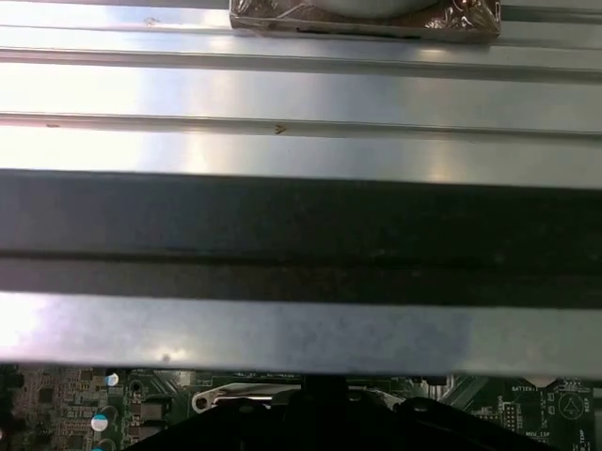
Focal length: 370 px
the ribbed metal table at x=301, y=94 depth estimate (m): 0.220
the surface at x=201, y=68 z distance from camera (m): 0.221
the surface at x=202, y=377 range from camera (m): 0.178
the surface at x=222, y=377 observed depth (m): 0.178
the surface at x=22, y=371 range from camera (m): 0.177
